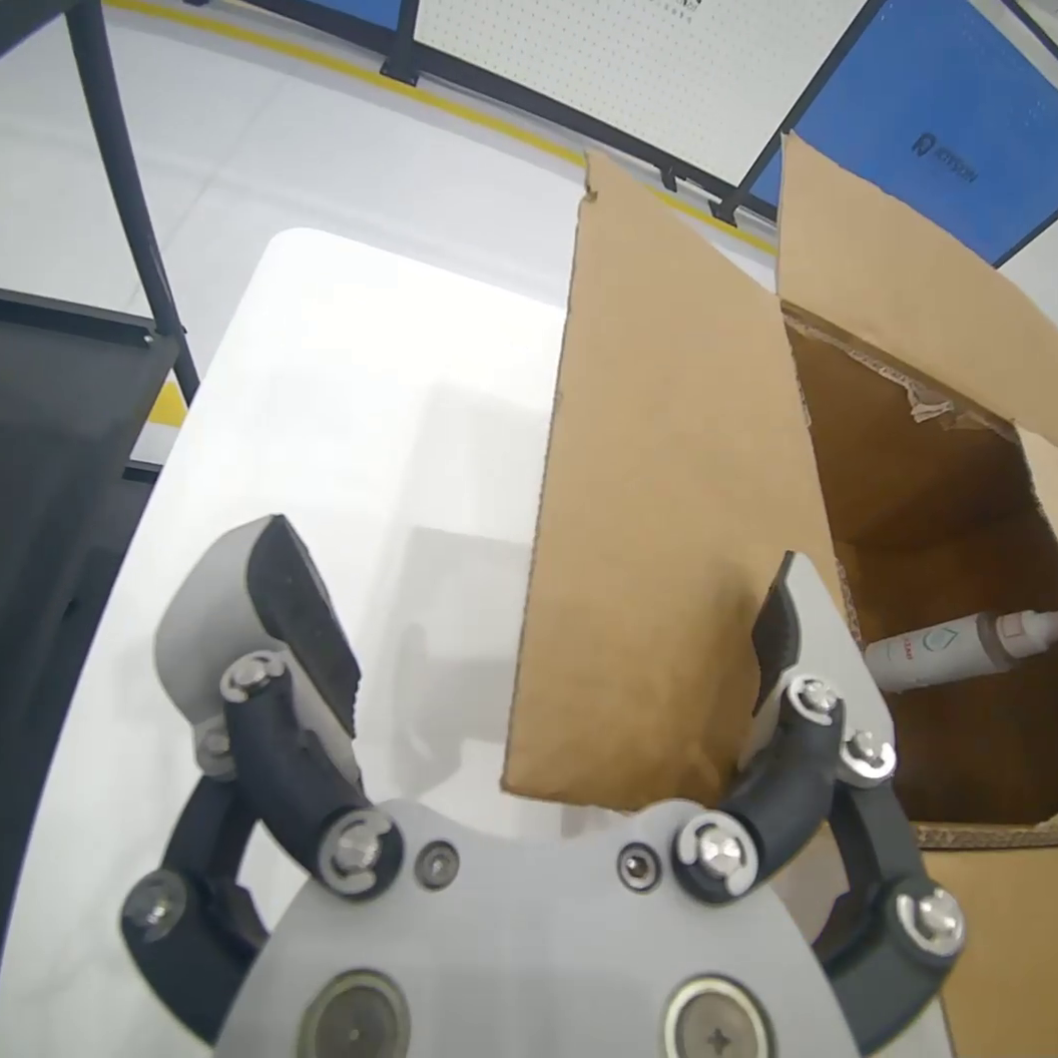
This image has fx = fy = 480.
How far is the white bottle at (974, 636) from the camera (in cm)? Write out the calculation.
Actual span ≈ 3.7 cm
Edge pixels: (970, 615), (982, 675)
Span in the image = √((982 − 970)² + (675 − 615)²) = 61 px
Distance from the camera = focal length × actual span / span in the image = 480 × 3.7 / 61 = 29.1 cm
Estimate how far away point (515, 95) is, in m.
1.80
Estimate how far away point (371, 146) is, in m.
1.50
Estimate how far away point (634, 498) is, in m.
0.13
